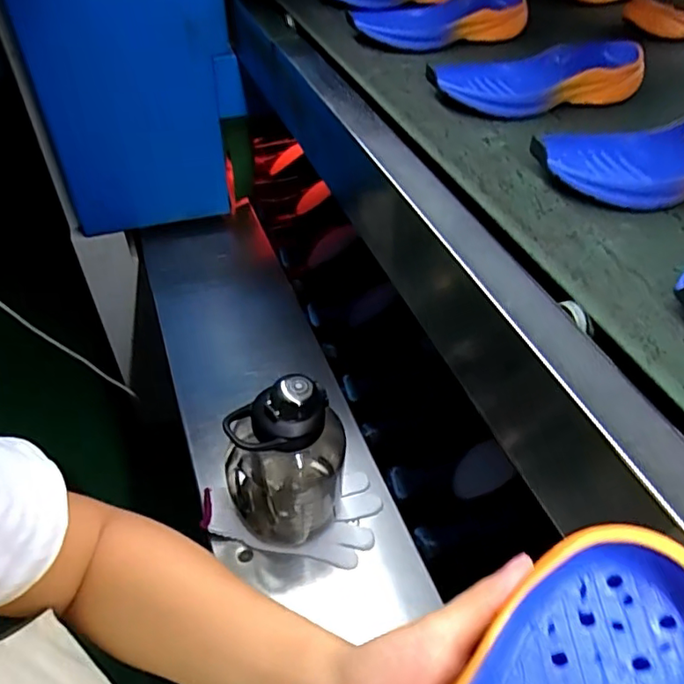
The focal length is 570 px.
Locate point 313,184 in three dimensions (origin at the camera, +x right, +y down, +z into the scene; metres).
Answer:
(-0.070, -0.385, 1.405)

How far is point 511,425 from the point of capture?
0.734m

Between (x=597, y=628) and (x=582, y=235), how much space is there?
12.18 inches

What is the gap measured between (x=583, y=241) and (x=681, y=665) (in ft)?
1.017

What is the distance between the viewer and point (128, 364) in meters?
1.356

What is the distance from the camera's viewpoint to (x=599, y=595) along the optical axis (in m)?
0.239

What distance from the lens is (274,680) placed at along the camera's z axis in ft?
0.843

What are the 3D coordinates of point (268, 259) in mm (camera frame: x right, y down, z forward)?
(-147, -165, 1142)

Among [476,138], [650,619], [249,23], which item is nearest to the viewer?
[650,619]

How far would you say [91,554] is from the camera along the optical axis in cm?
31.0

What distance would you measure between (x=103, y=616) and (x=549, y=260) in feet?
1.230

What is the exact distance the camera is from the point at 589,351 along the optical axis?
0.365 metres

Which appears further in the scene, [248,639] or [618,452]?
[618,452]

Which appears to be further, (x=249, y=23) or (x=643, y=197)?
(x=249, y=23)

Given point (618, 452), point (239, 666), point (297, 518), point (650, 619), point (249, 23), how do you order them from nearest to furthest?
point (650, 619) < point (239, 666) < point (618, 452) < point (297, 518) < point (249, 23)

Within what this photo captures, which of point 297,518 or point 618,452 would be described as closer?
point 618,452

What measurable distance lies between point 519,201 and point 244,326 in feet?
2.037

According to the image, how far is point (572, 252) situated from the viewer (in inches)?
17.17

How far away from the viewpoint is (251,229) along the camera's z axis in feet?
3.881

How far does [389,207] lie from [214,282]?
0.441m

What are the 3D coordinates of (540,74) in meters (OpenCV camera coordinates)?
(0.229, -0.309, 0.672)

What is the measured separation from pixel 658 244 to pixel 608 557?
301mm

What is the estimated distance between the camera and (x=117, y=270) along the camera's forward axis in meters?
1.163
